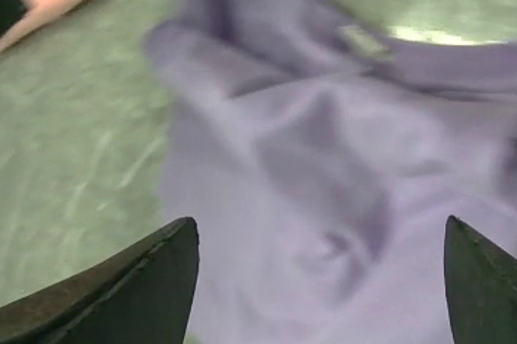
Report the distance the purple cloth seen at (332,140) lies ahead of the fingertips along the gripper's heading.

Around 5.0 inches to go.

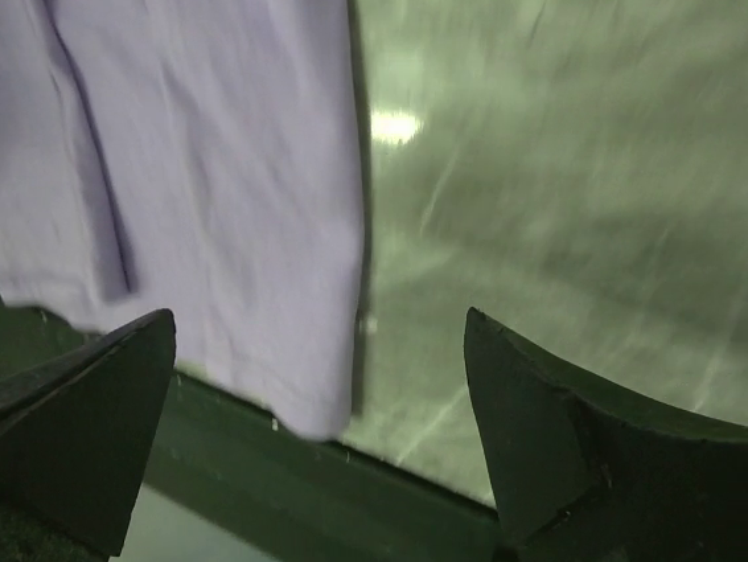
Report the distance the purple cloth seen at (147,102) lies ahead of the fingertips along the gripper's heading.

Around 4.4 inches to go.

